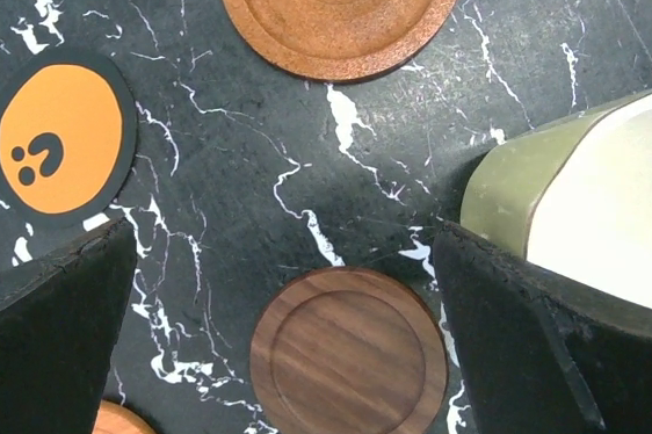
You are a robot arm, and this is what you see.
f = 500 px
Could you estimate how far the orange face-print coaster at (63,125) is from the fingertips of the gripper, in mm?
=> 154mm
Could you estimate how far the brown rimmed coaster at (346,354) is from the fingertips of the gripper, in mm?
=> 104mm
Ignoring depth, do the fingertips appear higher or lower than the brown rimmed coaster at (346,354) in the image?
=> higher
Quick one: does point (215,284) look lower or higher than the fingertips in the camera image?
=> lower
